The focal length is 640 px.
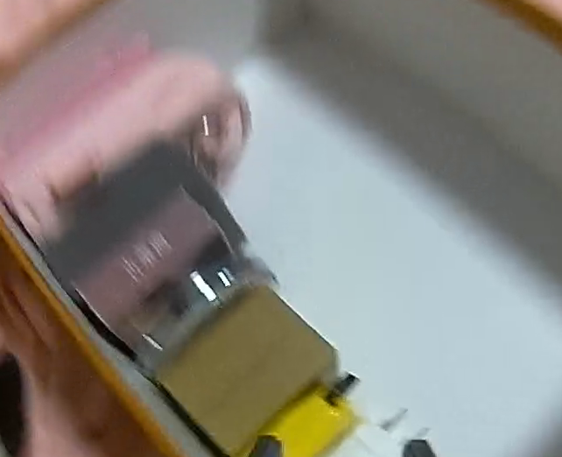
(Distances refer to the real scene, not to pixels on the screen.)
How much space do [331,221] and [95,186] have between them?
136 mm

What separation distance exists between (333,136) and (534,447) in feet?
0.72

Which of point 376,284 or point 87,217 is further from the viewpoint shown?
point 376,284

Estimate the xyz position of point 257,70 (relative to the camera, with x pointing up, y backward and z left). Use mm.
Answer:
(108, -440, 17)

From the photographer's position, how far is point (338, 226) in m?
0.38

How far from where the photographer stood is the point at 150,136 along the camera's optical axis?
34.7cm

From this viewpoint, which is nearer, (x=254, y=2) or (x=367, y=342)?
(x=367, y=342)

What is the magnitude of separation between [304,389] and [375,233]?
11.7cm

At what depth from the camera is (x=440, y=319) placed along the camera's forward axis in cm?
34.2

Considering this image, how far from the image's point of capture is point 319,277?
363 mm

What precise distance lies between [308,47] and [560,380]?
273 mm

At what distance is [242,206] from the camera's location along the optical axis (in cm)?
39.2

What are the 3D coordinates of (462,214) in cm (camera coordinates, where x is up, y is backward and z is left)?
(0.9, -36.9, -10.5)

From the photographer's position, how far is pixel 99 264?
0.30 metres

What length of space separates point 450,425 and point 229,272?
0.14 metres

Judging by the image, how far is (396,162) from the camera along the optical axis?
39.1 centimetres

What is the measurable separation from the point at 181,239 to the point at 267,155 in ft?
0.37

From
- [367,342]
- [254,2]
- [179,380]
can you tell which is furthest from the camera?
[254,2]

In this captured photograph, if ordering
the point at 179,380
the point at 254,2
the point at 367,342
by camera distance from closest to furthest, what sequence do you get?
the point at 179,380 < the point at 367,342 < the point at 254,2

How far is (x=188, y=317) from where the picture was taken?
0.31 meters

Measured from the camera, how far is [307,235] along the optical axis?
1.234 ft

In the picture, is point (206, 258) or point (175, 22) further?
point (175, 22)

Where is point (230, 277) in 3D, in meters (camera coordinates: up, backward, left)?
(-0.024, -0.320, 0.025)
